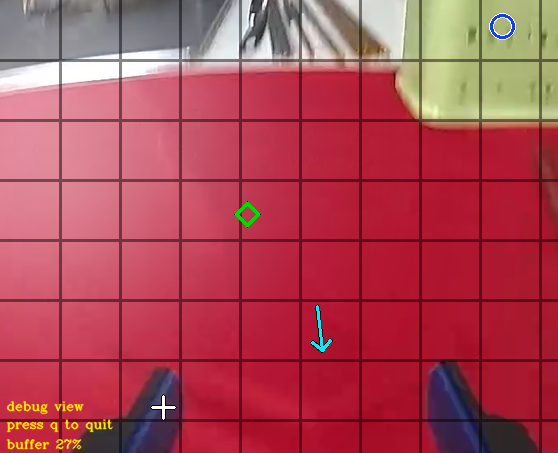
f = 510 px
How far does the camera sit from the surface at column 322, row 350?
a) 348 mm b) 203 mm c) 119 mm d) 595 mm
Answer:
b
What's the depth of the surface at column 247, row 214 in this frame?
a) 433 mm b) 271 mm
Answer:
b
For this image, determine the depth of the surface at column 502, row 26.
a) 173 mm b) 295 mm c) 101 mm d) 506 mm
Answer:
b
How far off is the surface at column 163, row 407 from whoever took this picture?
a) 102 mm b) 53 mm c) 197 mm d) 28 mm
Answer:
a
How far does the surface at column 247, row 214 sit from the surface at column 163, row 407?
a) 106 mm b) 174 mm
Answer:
b
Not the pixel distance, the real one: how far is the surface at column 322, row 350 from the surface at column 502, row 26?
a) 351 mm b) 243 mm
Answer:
b
